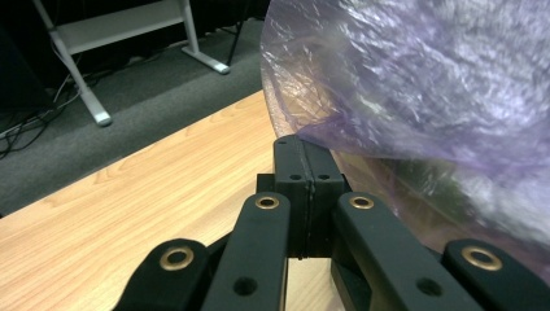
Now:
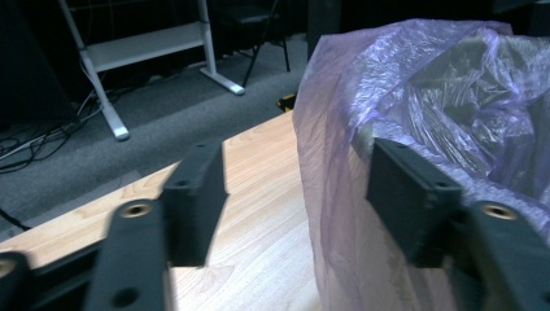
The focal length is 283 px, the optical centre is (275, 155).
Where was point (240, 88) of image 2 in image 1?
[225, 67]
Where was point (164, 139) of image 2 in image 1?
[148, 123]
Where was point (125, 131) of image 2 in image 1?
[106, 116]
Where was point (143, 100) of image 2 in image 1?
[123, 83]
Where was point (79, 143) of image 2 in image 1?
[59, 130]
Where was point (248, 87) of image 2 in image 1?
[233, 65]
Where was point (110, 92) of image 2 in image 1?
[88, 76]
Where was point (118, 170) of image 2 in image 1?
[102, 157]
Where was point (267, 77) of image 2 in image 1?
[252, 54]
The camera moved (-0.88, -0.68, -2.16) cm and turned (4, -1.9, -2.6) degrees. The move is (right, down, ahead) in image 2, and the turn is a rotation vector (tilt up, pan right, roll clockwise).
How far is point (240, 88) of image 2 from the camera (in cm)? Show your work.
Match in image 1: (225, 67)
Lens distortion: small
Corrected for the turn = (225, 67) rotated by (-4, 1.9, 2.6) degrees = (239, 87)
Shift in x = 239 - 240 = -1 px, too small to triangulate
Depth by eye ≈ 188.0 cm
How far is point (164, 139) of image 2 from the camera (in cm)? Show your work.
Match in image 1: (148, 123)
Lens distortion: small
Corrected for the turn = (148, 123) rotated by (-4, 1.9, 2.6) degrees = (161, 138)
Shift in x = 161 - 164 = -3 px, too small to triangulate
Depth by eye ≈ 151.9 cm
